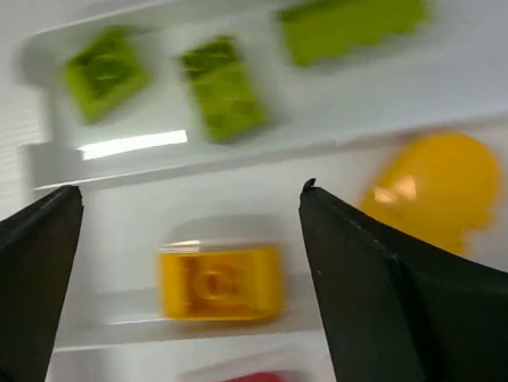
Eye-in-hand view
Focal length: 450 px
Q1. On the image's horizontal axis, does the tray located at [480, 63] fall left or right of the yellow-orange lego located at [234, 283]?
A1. right

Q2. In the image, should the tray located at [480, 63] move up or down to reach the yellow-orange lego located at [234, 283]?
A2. down

